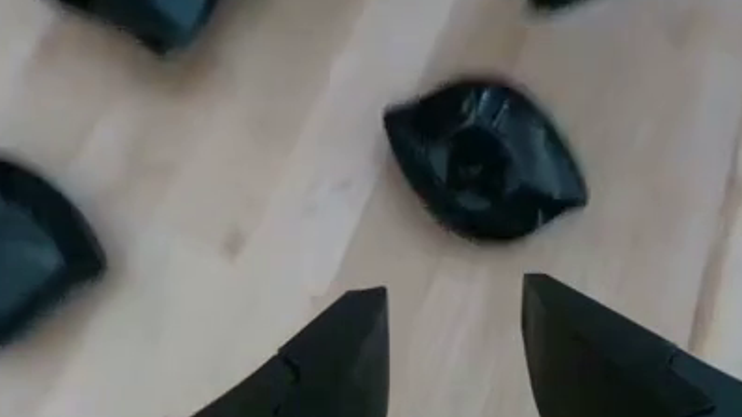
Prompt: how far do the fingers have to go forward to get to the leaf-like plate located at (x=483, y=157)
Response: 19.3 cm

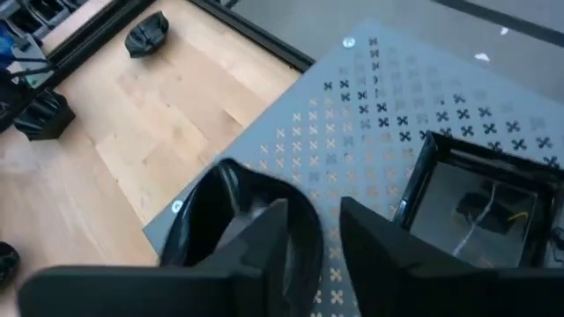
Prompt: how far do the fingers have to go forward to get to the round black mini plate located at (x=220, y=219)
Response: 3.9 cm

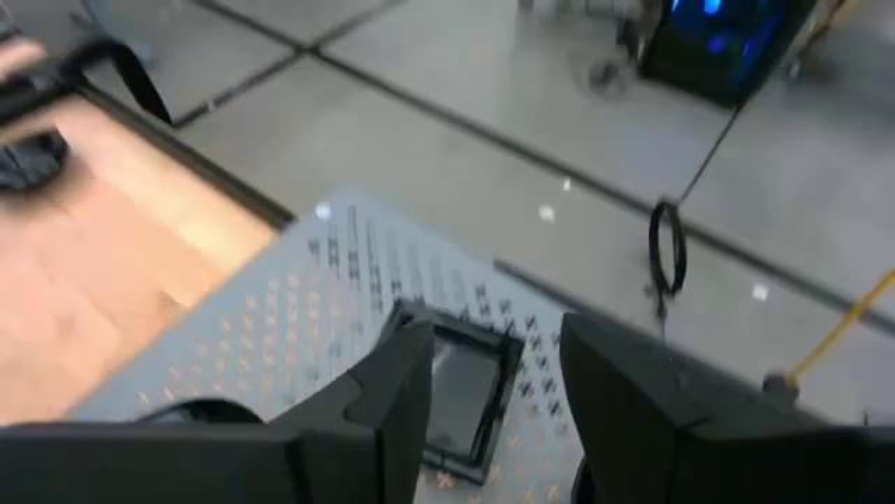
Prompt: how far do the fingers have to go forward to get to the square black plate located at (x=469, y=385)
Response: 6.5 cm

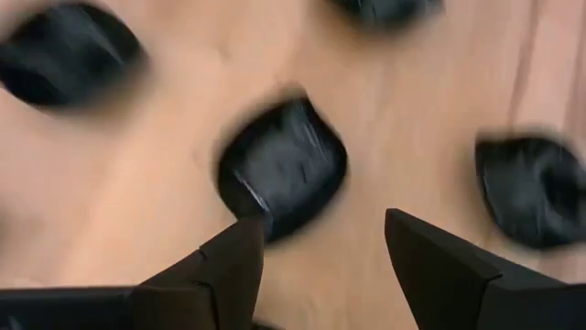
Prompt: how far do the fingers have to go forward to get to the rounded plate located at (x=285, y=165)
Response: 8.5 cm

